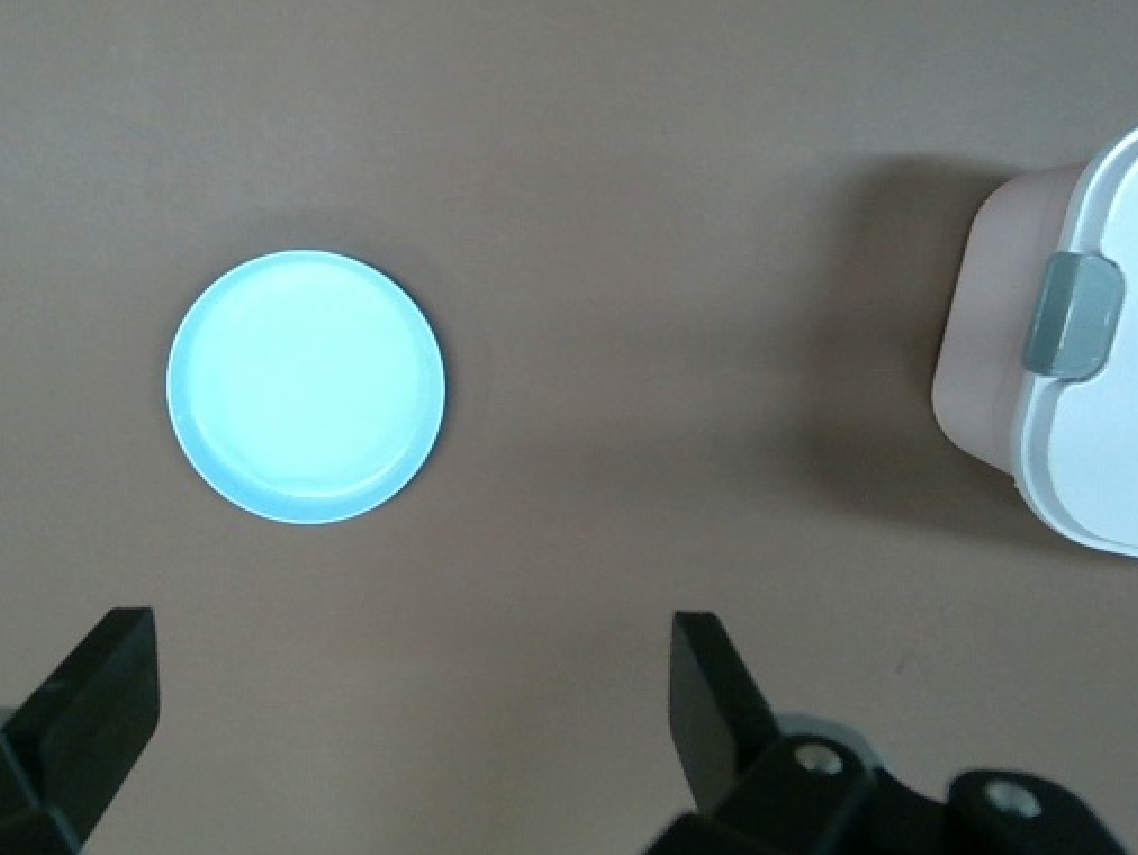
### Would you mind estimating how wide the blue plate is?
roughly 7.4 inches

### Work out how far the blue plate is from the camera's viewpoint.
roughly 23.5 inches

